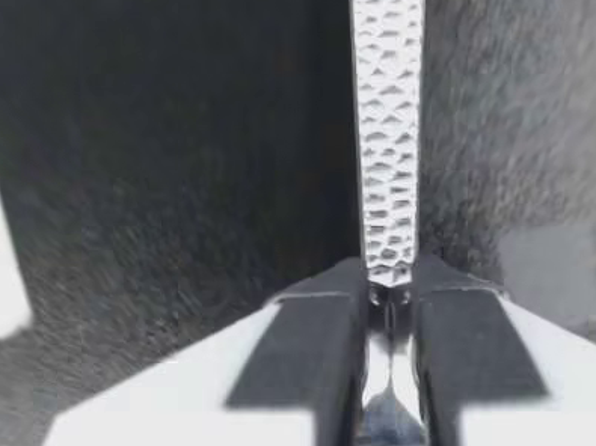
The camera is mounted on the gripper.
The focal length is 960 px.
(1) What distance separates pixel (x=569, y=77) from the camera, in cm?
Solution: 17.2
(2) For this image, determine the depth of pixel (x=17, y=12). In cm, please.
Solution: 17.7
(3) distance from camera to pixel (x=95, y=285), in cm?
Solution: 18.5
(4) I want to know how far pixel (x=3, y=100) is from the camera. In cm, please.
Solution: 18.0
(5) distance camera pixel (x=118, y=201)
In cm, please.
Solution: 18.3
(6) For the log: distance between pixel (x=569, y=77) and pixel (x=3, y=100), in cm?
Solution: 10.2
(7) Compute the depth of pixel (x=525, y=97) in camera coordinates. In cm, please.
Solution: 17.3
